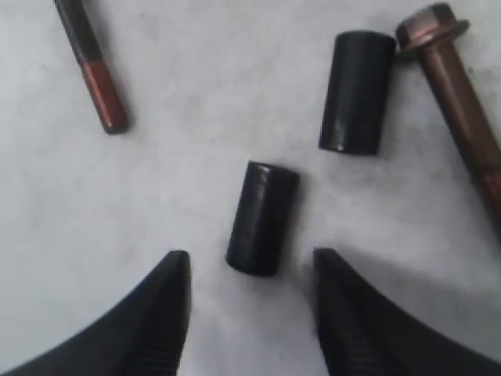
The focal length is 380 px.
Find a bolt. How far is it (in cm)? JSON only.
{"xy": [458, 94], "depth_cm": 10.6}
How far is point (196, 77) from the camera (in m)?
0.14
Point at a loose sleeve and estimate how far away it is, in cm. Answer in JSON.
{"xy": [262, 218], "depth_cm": 11.7}
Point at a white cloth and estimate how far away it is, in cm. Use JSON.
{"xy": [181, 157], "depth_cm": 14.3}
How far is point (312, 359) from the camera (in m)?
0.13
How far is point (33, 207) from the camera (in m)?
0.16
